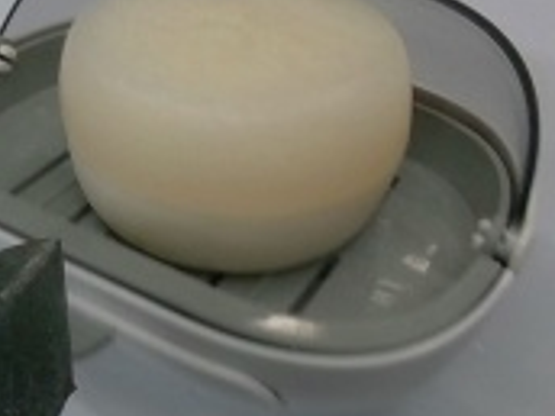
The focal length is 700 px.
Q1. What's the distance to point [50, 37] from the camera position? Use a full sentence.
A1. The estimated depth of point [50, 37] from the camera is 6.8 in.

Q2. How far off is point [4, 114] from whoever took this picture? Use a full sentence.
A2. The estimated depth of point [4, 114] from the camera is 6.6 in.

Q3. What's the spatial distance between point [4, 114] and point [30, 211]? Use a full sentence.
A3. The segment joining point [4, 114] and point [30, 211] has a length of 1.3 in.

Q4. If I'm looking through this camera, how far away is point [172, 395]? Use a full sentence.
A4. From the viewpoint of this photo, point [172, 395] is 6.6 in away.

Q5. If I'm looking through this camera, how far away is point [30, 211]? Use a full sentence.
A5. Judging by eye, point [30, 211] is 5.9 in from the camera.

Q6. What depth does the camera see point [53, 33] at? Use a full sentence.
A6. The scene depth at point [53, 33] is 6.8 in.

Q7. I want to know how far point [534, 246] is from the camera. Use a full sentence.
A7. From the lens, point [534, 246] is about 6.6 in away.

